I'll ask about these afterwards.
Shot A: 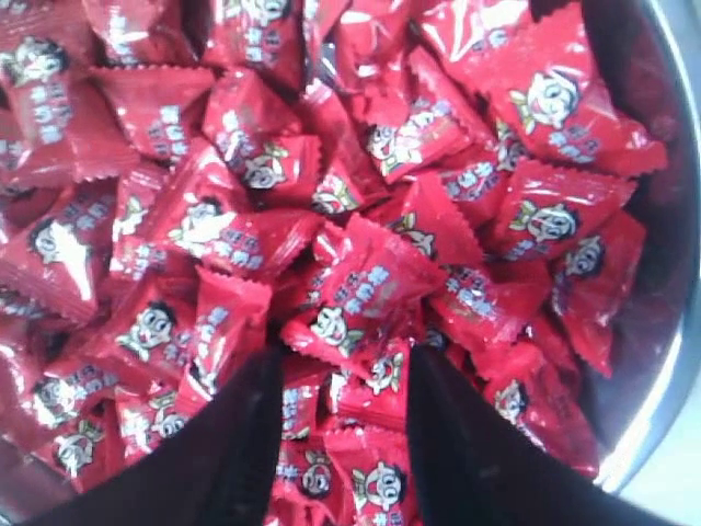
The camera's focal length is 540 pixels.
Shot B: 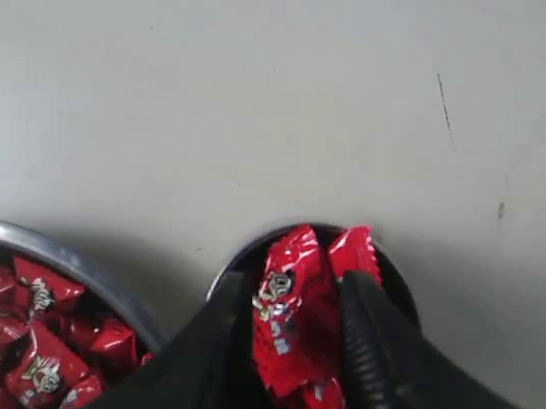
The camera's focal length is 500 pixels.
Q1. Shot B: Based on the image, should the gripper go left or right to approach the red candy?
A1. Left.

